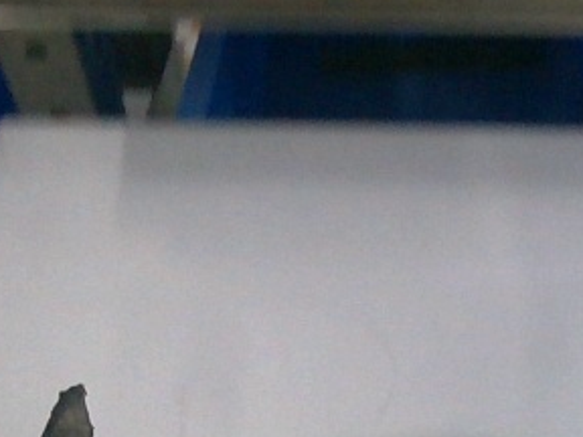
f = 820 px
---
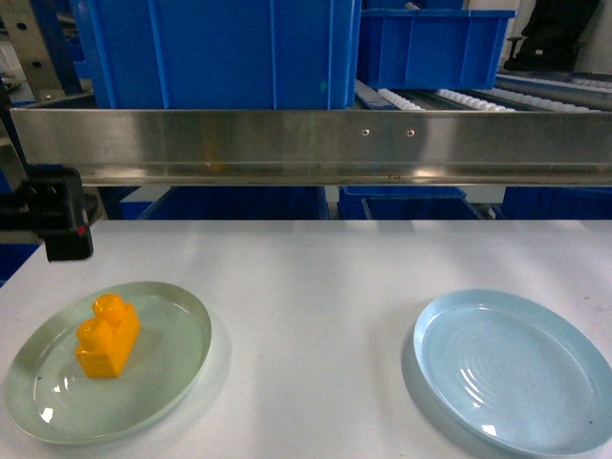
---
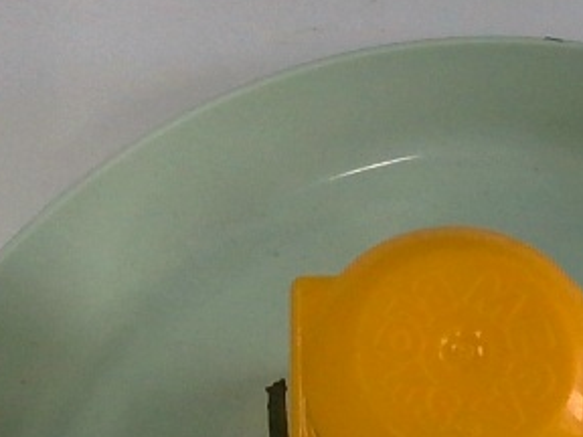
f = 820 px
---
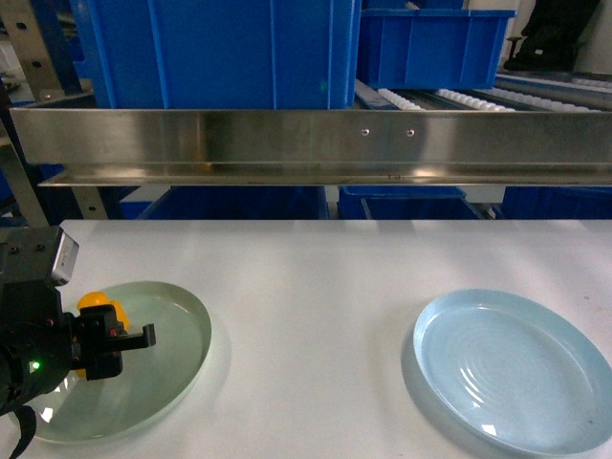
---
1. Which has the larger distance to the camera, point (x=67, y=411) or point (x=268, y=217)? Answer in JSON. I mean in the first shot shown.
{"answer": "point (x=268, y=217)"}
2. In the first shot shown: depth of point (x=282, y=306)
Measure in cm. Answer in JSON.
{"answer_cm": 30.2}
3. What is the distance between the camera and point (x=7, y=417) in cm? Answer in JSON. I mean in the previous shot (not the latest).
{"answer_cm": 11.4}
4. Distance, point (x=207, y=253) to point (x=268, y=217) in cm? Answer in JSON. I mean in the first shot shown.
{"answer_cm": 3.0}
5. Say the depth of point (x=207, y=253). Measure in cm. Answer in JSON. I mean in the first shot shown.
{"answer_cm": 32.2}
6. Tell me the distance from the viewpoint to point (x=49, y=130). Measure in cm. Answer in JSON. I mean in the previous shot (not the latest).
{"answer_cm": 14.9}
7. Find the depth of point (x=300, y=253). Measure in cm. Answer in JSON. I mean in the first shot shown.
{"answer_cm": 32.0}
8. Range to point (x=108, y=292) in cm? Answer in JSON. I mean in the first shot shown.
{"answer_cm": 31.2}
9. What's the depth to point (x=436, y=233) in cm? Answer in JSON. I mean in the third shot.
{"answer_cm": 7.9}
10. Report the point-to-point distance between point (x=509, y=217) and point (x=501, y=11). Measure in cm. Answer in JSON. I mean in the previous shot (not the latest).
{"answer_cm": 4.9}
